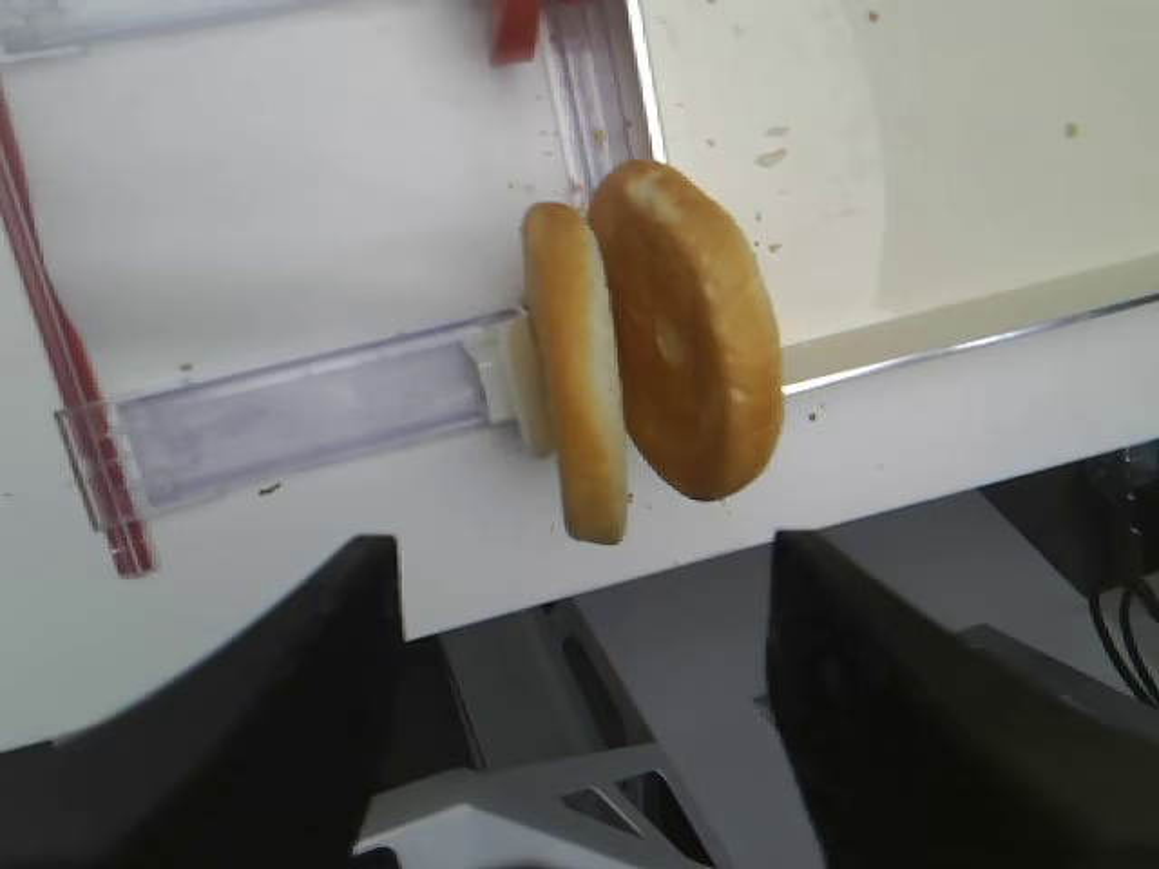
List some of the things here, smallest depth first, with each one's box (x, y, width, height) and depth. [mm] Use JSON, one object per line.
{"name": "bread bun", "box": [522, 203, 105, 342], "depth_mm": 202}
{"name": "bread bun", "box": [589, 161, 195, 339], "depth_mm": 213}
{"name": "red plastic part", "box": [0, 87, 154, 491], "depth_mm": 267}
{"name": "clear plastic box", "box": [0, 0, 648, 554], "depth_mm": 272}
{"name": "beige tray", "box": [639, 0, 520, 387], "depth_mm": 304}

